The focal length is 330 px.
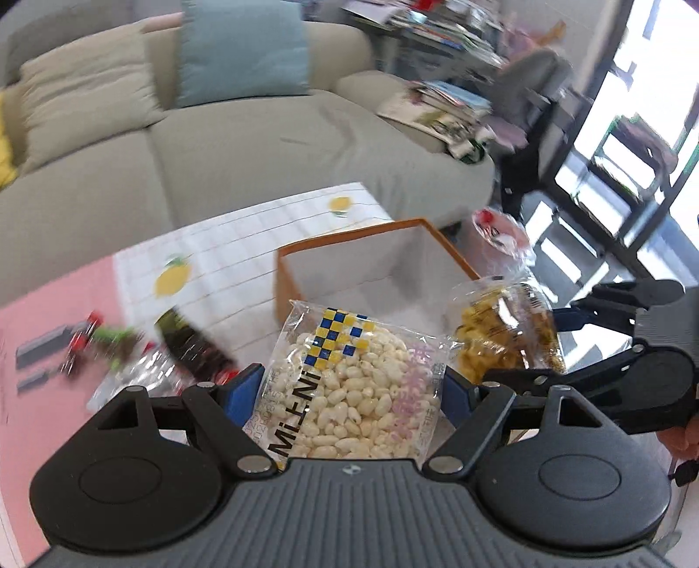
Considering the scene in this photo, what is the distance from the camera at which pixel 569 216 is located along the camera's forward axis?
174.1 centimetres

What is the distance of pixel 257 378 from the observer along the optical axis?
0.12 m

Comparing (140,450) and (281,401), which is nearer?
(140,450)

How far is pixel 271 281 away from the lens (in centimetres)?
44.7

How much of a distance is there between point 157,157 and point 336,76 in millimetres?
847

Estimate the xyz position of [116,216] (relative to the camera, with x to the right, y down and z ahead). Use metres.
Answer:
(-0.424, -0.139, 0.469)

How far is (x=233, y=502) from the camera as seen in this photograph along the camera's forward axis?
47 millimetres

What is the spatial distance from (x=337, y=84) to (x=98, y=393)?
129.1 cm

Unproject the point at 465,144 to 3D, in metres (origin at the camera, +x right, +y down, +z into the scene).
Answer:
(0.350, -0.455, 0.890)

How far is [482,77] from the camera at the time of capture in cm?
101.3

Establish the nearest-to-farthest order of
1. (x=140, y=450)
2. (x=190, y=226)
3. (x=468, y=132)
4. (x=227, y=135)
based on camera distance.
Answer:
1. (x=140, y=450)
2. (x=190, y=226)
3. (x=227, y=135)
4. (x=468, y=132)

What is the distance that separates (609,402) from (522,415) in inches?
2.82

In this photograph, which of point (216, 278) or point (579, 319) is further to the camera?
point (216, 278)

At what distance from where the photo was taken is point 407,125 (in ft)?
3.06

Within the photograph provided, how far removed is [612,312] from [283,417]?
0.20m

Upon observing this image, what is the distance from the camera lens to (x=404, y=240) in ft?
1.40

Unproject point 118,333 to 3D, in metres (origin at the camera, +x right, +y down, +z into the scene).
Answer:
(-0.272, 0.048, 0.309)

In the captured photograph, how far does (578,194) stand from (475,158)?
1312 millimetres

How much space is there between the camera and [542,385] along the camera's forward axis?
14.8 cm

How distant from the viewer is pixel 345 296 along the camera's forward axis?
44.8 cm

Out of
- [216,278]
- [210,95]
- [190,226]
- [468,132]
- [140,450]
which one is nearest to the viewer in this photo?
[140,450]

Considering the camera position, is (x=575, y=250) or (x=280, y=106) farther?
(x=575, y=250)

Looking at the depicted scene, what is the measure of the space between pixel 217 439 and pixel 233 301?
370mm
